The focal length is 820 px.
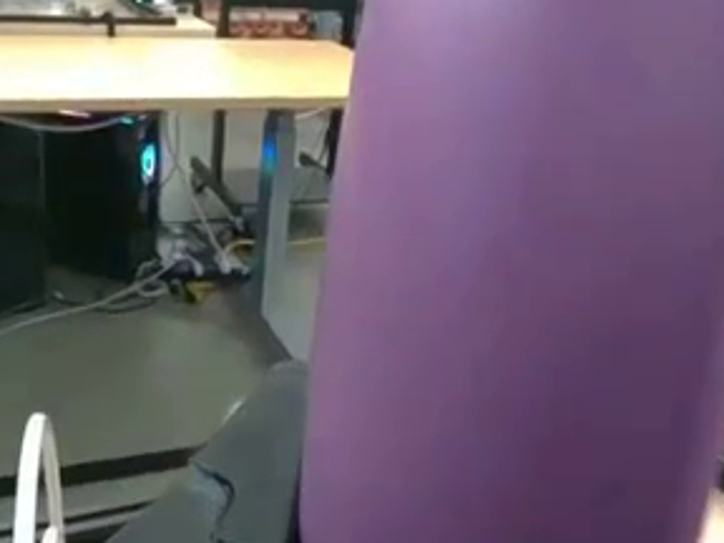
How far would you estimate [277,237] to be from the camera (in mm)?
2299

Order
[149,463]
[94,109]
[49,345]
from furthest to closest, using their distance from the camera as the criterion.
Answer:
[49,345], [149,463], [94,109]

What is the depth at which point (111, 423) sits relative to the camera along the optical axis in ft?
6.245

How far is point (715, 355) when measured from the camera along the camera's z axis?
0.057 metres

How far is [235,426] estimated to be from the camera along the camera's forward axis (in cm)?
8.3

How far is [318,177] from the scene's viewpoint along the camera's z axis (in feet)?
10.689

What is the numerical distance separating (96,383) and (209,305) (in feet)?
1.761

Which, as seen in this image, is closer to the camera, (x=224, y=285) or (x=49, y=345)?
(x=49, y=345)

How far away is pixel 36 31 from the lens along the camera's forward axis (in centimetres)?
213.5

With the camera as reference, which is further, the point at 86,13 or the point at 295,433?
the point at 86,13

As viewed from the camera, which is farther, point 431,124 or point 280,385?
point 280,385

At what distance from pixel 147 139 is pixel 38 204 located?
416 mm

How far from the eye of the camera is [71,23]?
2.204 m

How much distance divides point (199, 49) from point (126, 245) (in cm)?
69.3

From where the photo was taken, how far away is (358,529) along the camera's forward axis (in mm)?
61

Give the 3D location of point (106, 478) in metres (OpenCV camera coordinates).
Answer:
(-0.556, 0.450, 1.727)

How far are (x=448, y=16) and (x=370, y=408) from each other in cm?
2.9

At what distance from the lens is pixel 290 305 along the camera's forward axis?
8.220ft

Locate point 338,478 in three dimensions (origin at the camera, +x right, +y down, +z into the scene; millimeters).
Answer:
(-2, 16, 64)

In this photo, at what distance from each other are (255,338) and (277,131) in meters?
0.612

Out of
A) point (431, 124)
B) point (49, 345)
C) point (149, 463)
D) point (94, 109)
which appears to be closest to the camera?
point (431, 124)

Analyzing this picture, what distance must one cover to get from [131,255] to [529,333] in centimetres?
258.5

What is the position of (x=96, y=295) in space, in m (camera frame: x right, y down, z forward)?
(-0.810, 0.073, 2.413)
